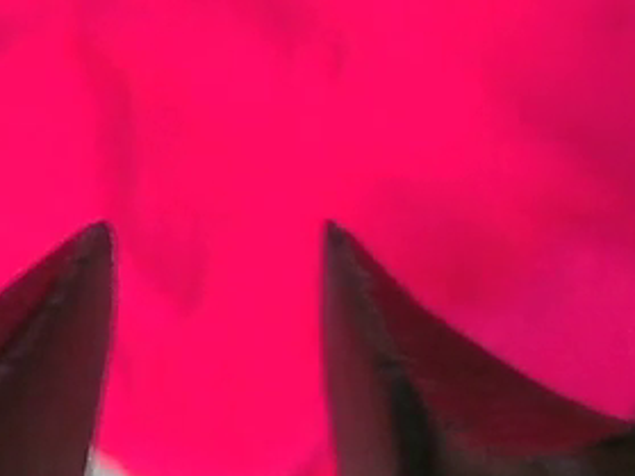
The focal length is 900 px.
Operator: Could you tell me how far apart pixel <35, 397> and pixel <490, 58> really are in centimetres?
Robot: Estimated: 16.6 cm.
Operator: Could you tell me how far apart pixel <419, 96> and pixel <7, 92> really are in centimetres?
Robot: Estimated: 11.5 cm.
Operator: Could you tell me how far apart pixel <158, 71> and pixel <94, 420> really are in centimetres?
Robot: Estimated: 12.4 cm.
Operator: what is distance of pixel <51, 415> to the camera
Answer in centimetres.
Robot: Close to 10.2 cm.
Operator: How far into the scene is pixel <35, 397>, counting from the camera in centimetres?
Robot: Depth: 9.4 cm.
Operator: the depth at pixel <490, 58> in centimetres?
Robot: Around 22.9 cm.
Operator: Does pixel <419, 96> appear deeper in the image than pixel <94, 420>? (Y/N)
Robot: Y
Operator: Give me the range from the camera to pixel <7, 92>. Answer in centimetres.
Robot: Approximately 24.6 cm.
